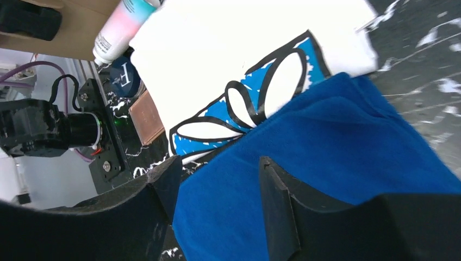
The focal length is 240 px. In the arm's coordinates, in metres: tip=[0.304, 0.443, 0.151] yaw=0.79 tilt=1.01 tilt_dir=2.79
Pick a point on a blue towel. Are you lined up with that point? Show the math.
Blue towel: at (338, 138)
Where the gripper would land if it went straight down: (281, 150)
Gap right in the image: about 0.055 m
Gap up in the image: about 0.012 m
Image right, in the arm's axes = (cos(yaw), sin(yaw)) = (cos(0.79), sin(0.79)) = (0.704, 0.710)
Image up, in the arm's axes = (-sin(yaw), cos(yaw)) = (-0.710, 0.704)
Move = gap right * image right + gap up * image up = 0.055 * (0.704, 0.710) + 0.012 * (-0.710, 0.704) = (0.030, 0.047) m
Goal = tip + move = (0.304, 0.443) + (0.030, 0.047) = (0.334, 0.490) m
Length of the move = sqrt(0.030^2 + 0.047^2) = 0.056 m
Lined up (within 0.02 m)? 0.056 >= 0.02, so no
